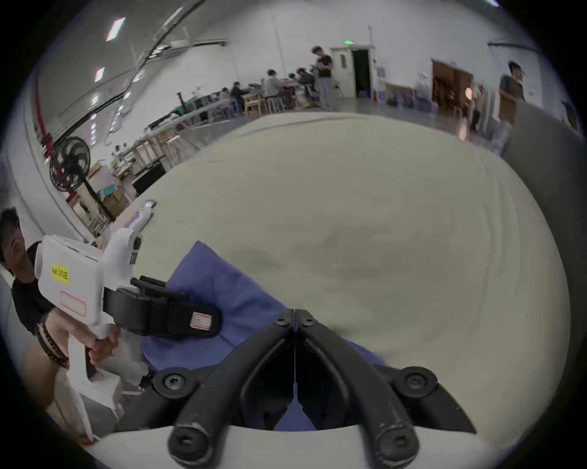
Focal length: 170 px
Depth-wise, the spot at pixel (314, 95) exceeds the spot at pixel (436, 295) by 326.8 cm.
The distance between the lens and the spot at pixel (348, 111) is 324.1 cm.
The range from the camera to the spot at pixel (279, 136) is 73.7 cm.
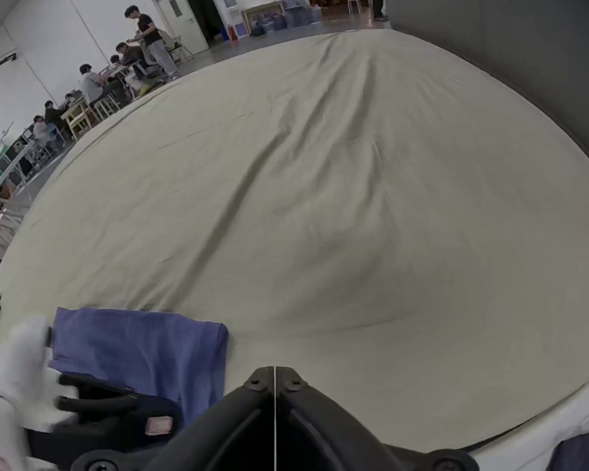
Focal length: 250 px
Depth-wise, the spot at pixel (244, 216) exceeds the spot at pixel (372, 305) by 9.9 cm.
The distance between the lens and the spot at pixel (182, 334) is 22.7 cm.
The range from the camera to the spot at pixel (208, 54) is 457.1 cm.
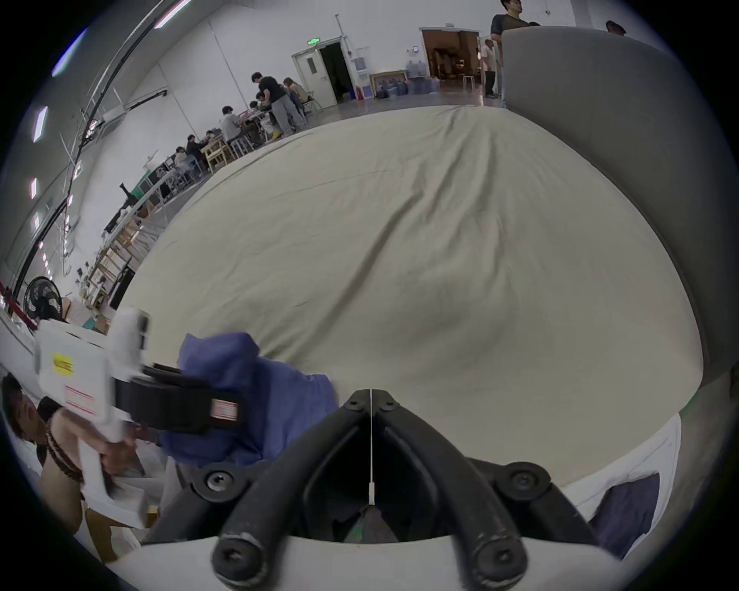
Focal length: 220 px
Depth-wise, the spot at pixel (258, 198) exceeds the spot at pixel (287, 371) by 32.7 cm.
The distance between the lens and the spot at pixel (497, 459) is 14.9 cm.
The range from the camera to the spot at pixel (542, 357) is 18.7 cm.
